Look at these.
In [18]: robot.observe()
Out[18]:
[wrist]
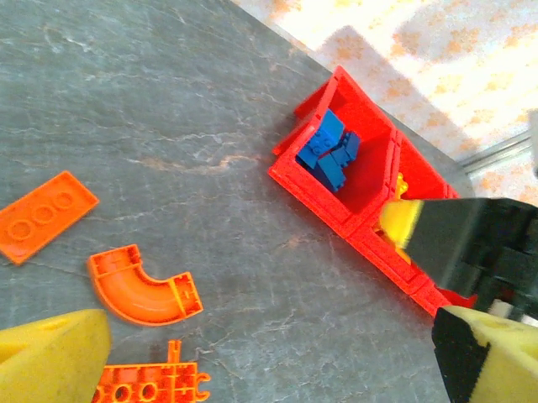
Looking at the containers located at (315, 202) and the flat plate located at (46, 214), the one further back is the containers.
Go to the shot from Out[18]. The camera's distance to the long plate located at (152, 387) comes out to 20.8 cm.
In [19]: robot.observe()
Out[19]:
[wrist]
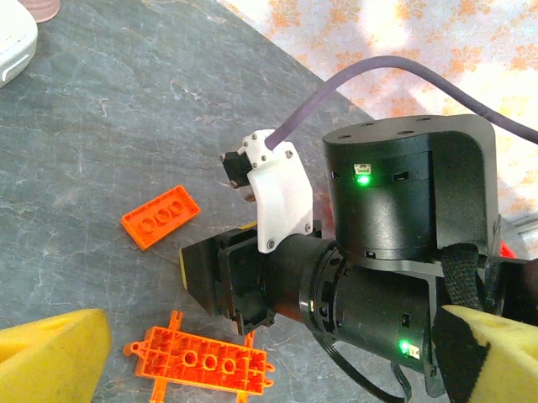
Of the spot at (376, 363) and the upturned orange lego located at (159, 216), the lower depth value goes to the upturned orange lego located at (159, 216).
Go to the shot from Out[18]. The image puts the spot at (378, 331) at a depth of 39.0 cm.
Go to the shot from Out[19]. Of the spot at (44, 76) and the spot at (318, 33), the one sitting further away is the spot at (318, 33).
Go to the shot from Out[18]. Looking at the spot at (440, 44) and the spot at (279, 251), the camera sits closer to the spot at (279, 251).
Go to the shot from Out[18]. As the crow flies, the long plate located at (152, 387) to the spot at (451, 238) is 20.7 cm.
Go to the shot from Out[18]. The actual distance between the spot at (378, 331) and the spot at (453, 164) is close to 55.3 cm.
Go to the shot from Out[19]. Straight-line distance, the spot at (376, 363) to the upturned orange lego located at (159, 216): 28.2 cm.
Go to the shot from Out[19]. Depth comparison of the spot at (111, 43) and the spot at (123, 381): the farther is the spot at (111, 43).
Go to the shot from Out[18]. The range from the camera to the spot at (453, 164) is 77.7 cm.
